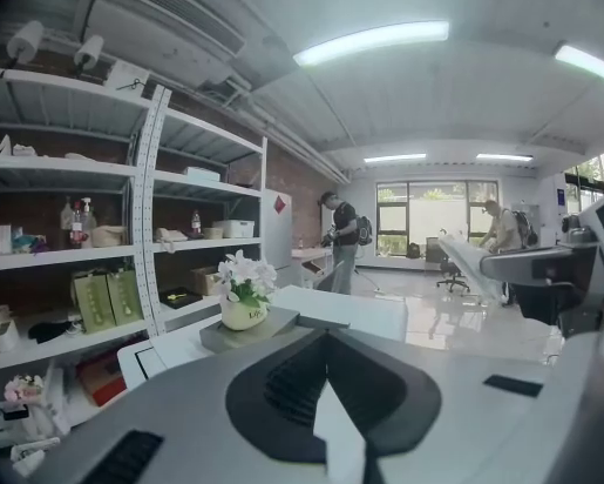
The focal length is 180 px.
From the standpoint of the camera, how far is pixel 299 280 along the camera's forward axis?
248.6cm

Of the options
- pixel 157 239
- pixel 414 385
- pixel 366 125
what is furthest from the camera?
pixel 366 125

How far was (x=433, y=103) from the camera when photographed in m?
1.693

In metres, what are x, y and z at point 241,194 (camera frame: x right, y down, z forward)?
(-0.521, -0.403, 1.461)

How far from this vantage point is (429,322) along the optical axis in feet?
5.929

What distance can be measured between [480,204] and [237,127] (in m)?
5.760

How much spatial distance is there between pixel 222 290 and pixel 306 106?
271.4cm

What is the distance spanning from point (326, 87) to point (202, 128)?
1.649 metres

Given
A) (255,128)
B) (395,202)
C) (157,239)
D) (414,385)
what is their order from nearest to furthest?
(414,385)
(157,239)
(255,128)
(395,202)

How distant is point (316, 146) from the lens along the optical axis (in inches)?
130.20

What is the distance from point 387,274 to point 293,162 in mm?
3358

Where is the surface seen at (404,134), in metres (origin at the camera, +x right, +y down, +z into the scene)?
(1.737, -1.897, 2.518)

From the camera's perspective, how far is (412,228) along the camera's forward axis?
4.314 metres

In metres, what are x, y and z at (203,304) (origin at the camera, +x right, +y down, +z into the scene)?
(-0.689, 0.430, 1.127)

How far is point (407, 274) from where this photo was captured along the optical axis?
3934 mm

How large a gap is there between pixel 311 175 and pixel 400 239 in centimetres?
298.5

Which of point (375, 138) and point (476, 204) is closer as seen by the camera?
point (375, 138)

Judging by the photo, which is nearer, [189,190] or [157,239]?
[157,239]

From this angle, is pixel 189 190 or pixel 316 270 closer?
pixel 189 190

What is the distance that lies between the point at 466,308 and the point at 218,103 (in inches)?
166.88

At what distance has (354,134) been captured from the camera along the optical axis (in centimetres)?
287.2

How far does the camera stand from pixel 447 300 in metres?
2.321

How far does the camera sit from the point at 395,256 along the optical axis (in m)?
4.459
